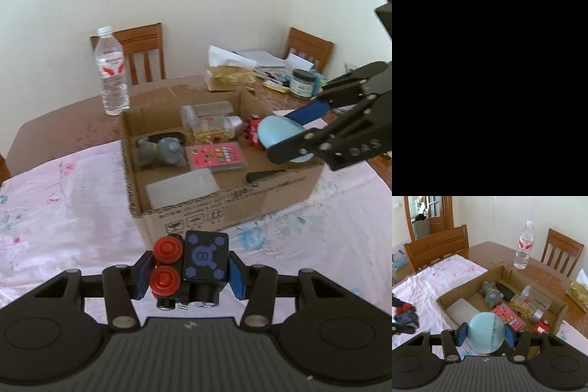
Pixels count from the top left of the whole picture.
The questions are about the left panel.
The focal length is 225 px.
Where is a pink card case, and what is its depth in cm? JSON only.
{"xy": [215, 153], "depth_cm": 33.7}
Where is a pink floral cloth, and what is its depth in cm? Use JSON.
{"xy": [57, 196], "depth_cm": 32.8}
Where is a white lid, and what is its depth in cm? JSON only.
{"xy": [181, 189], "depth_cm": 26.2}
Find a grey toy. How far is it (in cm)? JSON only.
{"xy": [160, 150], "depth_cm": 31.3}
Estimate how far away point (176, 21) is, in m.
0.950
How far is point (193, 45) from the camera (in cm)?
109.8
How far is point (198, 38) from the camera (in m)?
1.066
